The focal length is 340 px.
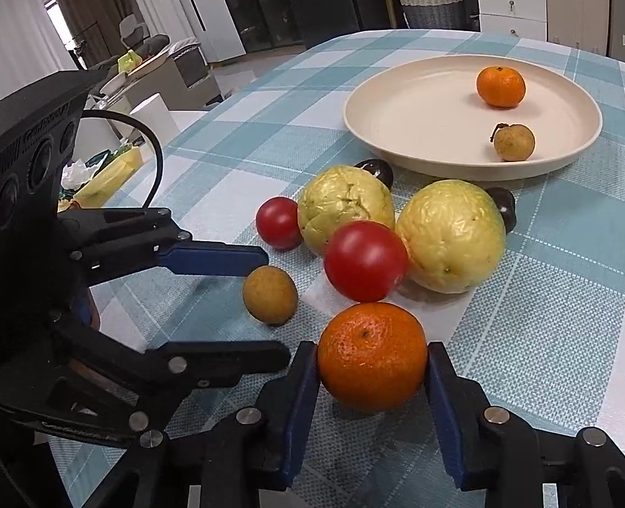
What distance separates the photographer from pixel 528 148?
0.17 m

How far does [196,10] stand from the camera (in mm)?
2527

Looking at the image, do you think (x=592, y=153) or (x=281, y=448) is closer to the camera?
(x=281, y=448)

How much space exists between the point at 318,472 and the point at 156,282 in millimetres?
177

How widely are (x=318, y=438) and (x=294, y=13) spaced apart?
2.45 m

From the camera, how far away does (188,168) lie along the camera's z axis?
1.108 feet

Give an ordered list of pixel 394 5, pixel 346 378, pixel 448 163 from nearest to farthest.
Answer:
pixel 346 378 < pixel 448 163 < pixel 394 5

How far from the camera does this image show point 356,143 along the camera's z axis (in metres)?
0.26

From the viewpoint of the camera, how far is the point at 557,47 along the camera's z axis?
313mm

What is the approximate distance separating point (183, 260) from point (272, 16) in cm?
272.0

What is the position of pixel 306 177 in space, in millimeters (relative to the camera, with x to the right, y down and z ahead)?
(-5, -59, 254)

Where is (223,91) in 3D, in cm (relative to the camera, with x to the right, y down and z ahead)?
(-70.7, -121.1, 225.4)

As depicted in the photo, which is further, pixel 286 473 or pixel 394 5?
pixel 394 5

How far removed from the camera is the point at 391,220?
0.482ft

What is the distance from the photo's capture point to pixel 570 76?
255 mm

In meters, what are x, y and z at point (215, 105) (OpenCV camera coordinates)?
(-0.559, -0.808, 1.658)

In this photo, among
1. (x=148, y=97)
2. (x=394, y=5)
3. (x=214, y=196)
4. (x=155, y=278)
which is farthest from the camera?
(x=394, y=5)

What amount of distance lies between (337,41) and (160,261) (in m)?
0.53

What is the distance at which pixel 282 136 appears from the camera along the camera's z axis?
312 mm

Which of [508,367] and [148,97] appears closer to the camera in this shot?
[508,367]

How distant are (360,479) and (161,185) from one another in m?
0.34

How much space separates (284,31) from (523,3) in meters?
1.77

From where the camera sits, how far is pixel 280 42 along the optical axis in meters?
2.31
